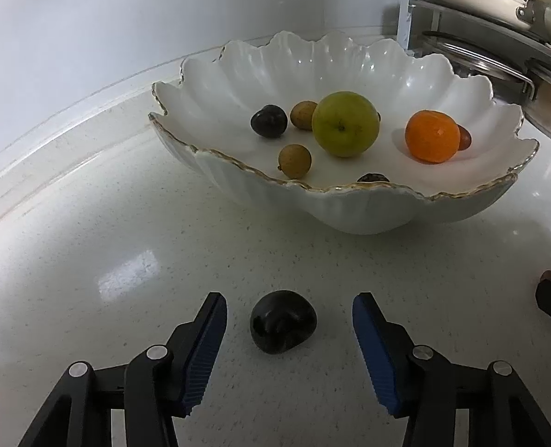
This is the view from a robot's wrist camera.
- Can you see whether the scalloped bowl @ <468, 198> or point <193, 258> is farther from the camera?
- Point <193, 258>
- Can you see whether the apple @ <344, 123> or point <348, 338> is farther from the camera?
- The apple @ <344, 123>
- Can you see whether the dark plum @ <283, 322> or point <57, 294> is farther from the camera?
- Point <57, 294>
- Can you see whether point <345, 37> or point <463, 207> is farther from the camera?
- Point <345, 37>
